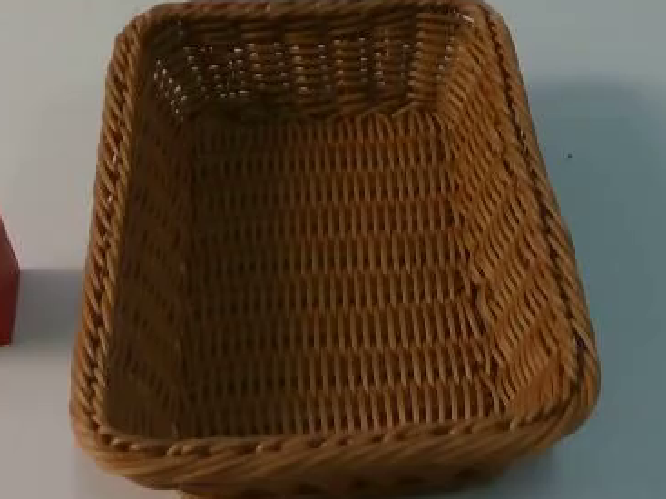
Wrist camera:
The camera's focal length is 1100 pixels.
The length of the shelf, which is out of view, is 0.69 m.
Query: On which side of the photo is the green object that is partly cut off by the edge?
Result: The object at the left edge is red, not green.
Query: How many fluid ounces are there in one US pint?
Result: 16 fluid ounces
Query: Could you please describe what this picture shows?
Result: The picture shows an empty, brown woven basket on a pale surface, with part of a red object visible at the left edge.
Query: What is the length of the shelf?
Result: 0.69 m
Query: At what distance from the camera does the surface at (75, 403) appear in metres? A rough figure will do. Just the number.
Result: 0.41
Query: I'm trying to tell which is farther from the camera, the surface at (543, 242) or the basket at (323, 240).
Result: basket at (323, 240)
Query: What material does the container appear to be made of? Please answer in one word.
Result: Wicker
